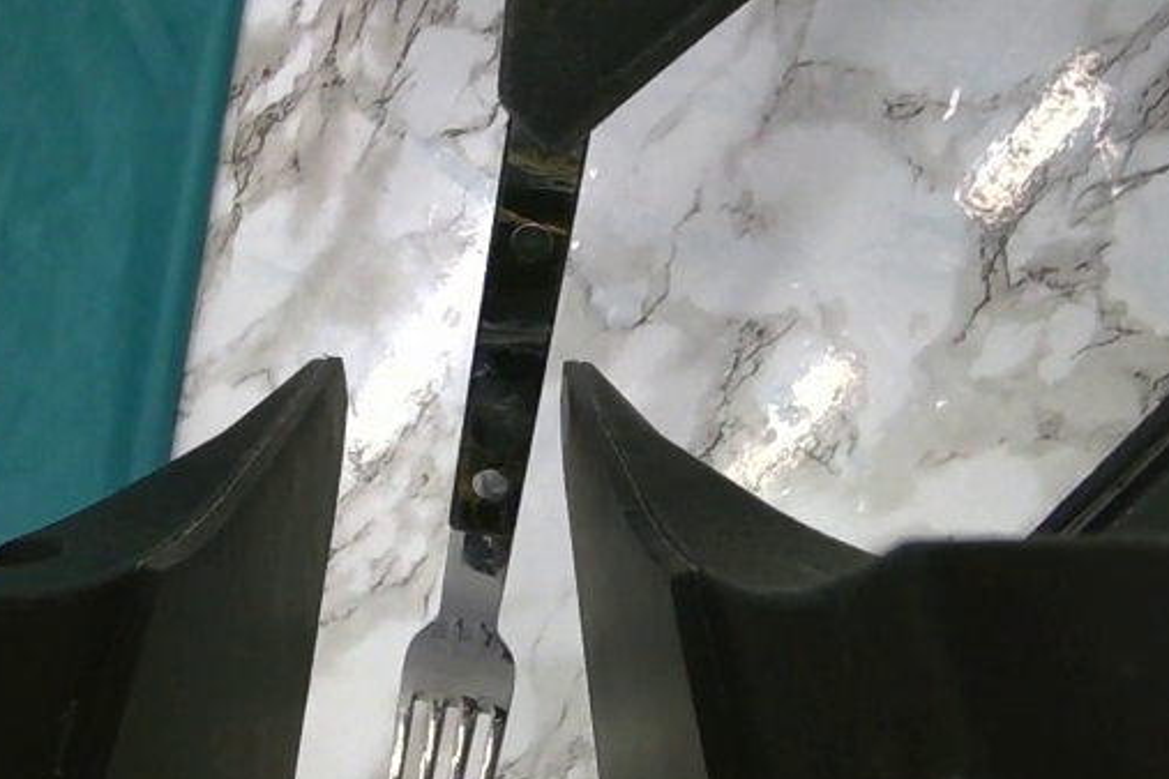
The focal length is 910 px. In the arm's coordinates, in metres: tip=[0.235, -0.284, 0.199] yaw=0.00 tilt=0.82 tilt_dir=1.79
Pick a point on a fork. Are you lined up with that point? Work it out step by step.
Fork: pixel (489, 464)
Where the gripper would land, going straight down: (588, 280)
Gap right in the picture ~ 0.005 m (measured in the arm's xy plane; from this camera angle, the point appears left of the landing spot)
Gap up in the picture ~ -0.016 m
Picture right, in the arm's axes = (cos(yaw), sin(yaw)) = (cos(0.00), sin(0.00)) = (1.000, 0.000)
Picture up, in the arm's axes = (-sin(yaw), cos(yaw)) = (0.000, 1.000)
Move = gap right * picture right + gap up * picture up = 0.005 * (1.000, 0.000) + (-0.016) * (0.000, 1.000) = (0.005, -0.016) m
New position = tip + move = (0.235, -0.284) + (0.005, -0.016) = (0.240, -0.300) m
Length of the move = sqrt(0.005**2 + (-0.016)**2) = 0.017 m
Lined up (within 0.02 m)? 0.017 < 0.02, so yes
